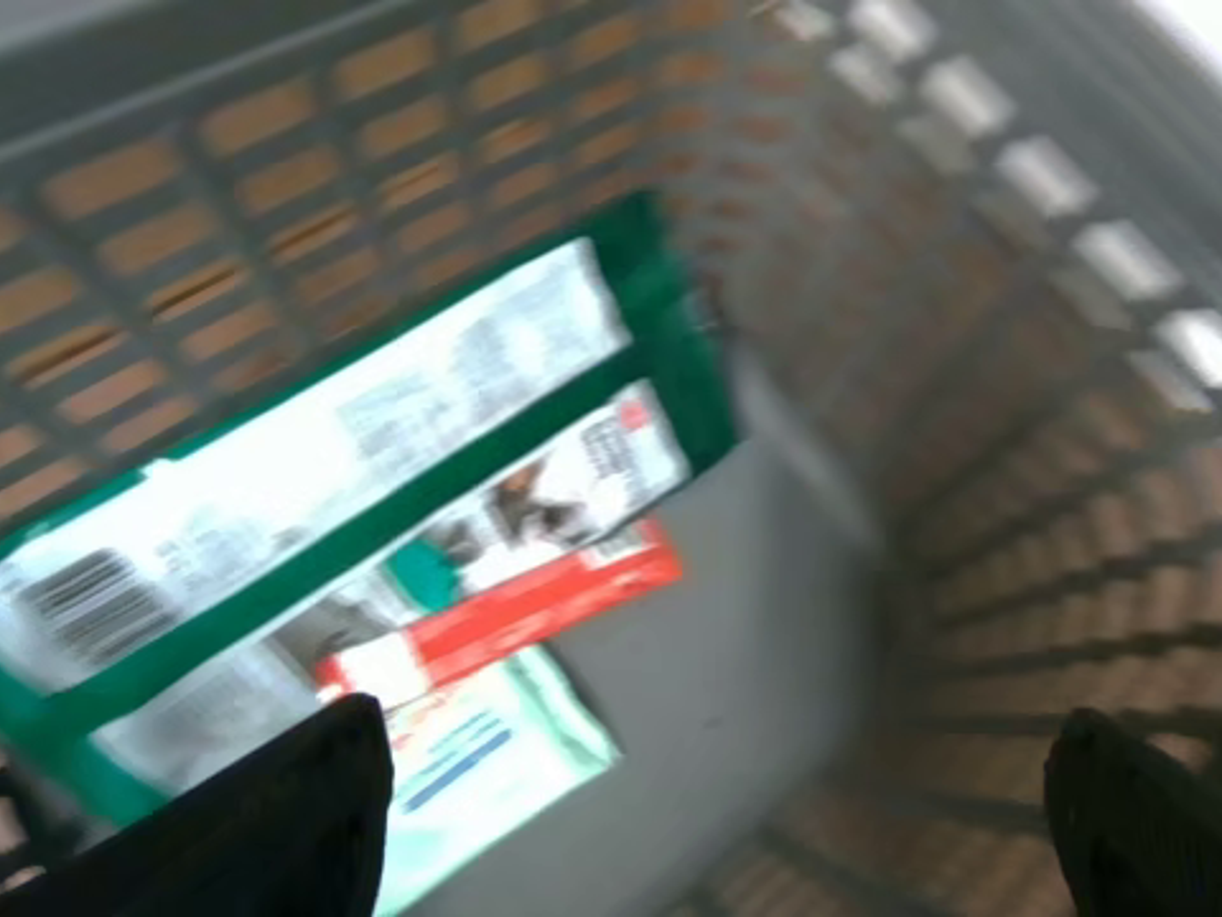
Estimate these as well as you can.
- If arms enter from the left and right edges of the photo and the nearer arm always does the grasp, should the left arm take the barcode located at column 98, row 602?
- yes
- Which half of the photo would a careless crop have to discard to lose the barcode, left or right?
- left
